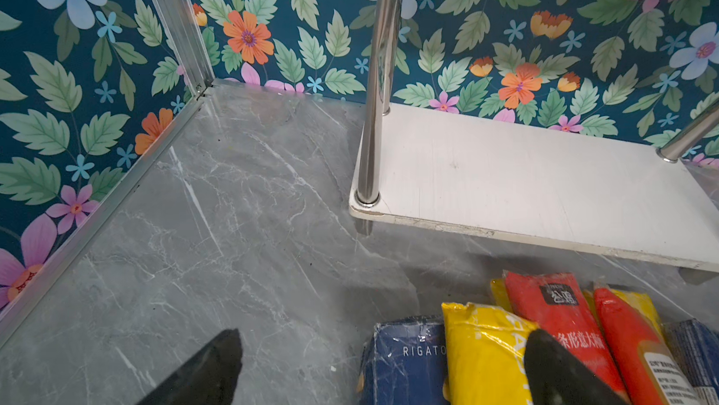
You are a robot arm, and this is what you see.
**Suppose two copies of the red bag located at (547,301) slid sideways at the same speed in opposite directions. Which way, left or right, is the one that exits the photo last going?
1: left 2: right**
1

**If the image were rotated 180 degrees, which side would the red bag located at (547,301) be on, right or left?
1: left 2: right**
1

